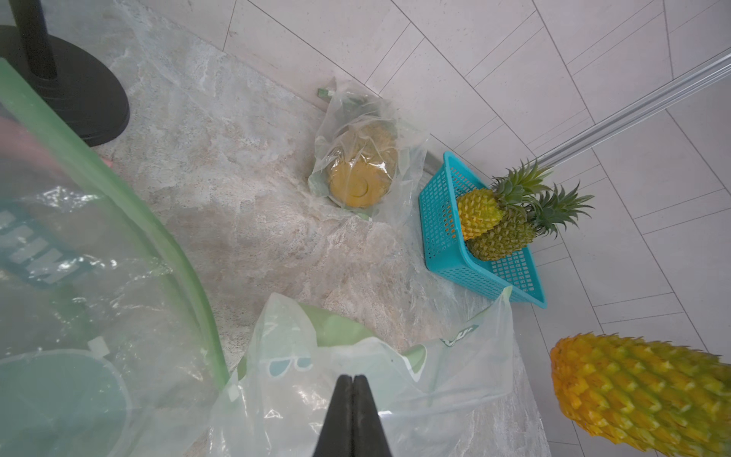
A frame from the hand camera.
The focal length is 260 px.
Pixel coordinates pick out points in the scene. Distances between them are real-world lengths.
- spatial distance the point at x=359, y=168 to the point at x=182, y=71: 26 cm.
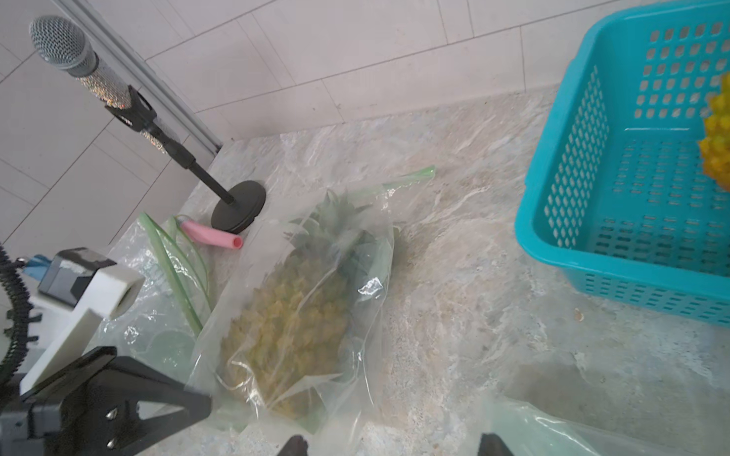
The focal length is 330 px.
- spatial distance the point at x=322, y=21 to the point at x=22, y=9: 54 cm.
